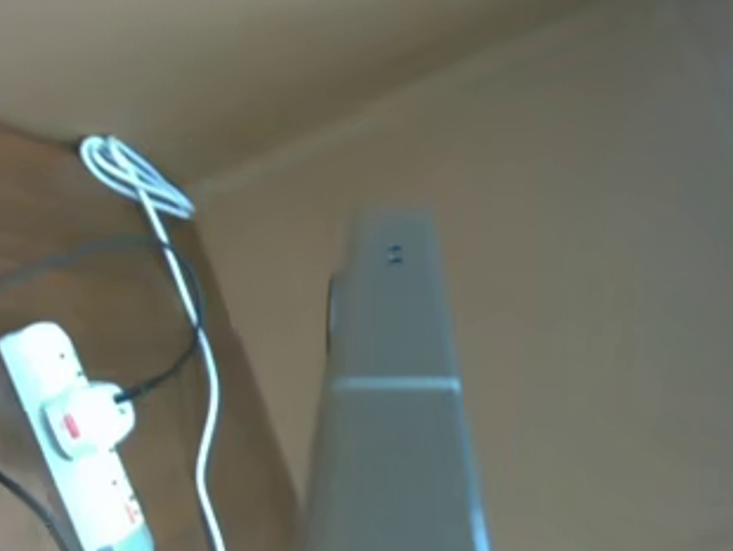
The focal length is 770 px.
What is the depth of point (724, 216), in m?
0.834
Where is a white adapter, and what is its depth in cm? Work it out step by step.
Position in the image: (81, 419)
Endpoints: (47, 466), (128, 433)
Apparent size = √((128 − 47)² + (466 − 433)²) = 87 px
Actual size ≈ 6.4 cm
Distance = focal length × actual size / apparent size = 770 × 6.4 / 87 = 56.6 cm
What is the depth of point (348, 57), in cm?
77.2
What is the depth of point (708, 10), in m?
0.811
